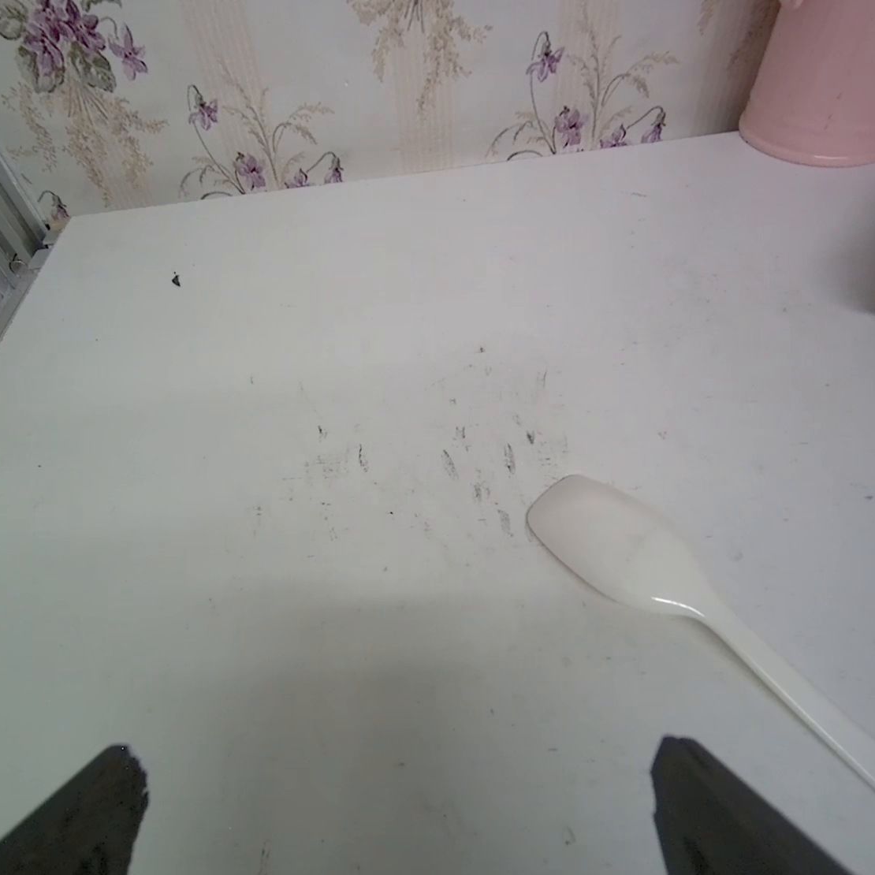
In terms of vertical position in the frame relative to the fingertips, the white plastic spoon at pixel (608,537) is further up.
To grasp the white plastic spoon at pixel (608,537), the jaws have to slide right.
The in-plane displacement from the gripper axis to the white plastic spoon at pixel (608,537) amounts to 3.0 inches to the right and 0.9 inches down.
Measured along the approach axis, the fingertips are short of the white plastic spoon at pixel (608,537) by 4.0 inches.
